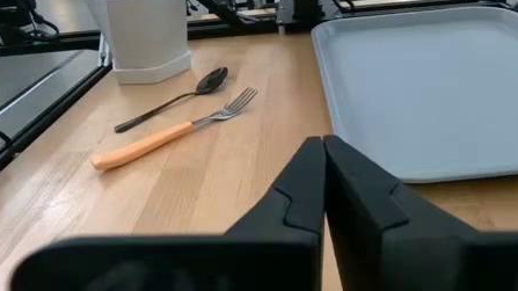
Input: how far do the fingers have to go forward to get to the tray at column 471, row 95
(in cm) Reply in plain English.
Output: The approach-axis offset between the TCP and the tray at column 471, row 95 is 31.5 cm.
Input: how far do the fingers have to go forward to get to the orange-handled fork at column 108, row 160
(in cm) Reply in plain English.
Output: The approach-axis offset between the TCP and the orange-handled fork at column 108, row 160 is 22.8 cm.
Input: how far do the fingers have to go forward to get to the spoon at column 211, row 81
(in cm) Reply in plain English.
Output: The approach-axis offset between the TCP and the spoon at column 211, row 81 is 40.3 cm.
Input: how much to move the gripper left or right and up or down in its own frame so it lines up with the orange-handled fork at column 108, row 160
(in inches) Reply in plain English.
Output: The alignment correction needed for the orange-handled fork at column 108, row 160 in the end effector's frame is 7.6 in left and 5.4 in down.
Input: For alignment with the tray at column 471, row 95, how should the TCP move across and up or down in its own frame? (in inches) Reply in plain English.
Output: In the gripper's own frame, pointing the fingers straight at the tray at column 471, row 95 calls for a shift of 7.9 in right and 4.0 in down.
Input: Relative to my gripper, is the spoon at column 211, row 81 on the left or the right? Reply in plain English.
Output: The side of the gripper that the spoon at column 211, row 81 is on is the left.
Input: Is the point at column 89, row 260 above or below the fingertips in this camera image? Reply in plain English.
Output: The point at column 89, row 260 appears below the fingertips in the camera image.
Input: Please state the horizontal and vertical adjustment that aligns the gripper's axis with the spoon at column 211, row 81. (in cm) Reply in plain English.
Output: To center the spoon at column 211, row 81 on the tool axis, the gripper moves 12.3 cm left and 11.5 cm down.
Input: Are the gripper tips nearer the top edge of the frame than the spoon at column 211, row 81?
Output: No.
